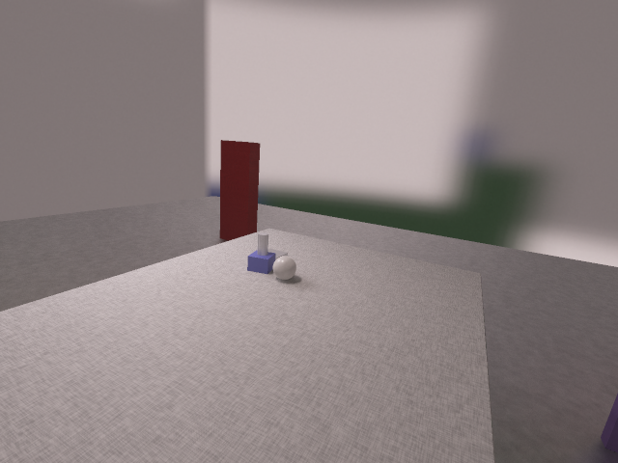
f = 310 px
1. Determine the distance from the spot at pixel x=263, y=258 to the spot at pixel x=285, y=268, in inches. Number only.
4
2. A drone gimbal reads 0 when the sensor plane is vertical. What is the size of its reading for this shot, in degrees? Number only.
14
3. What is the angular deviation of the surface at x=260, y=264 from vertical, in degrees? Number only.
0
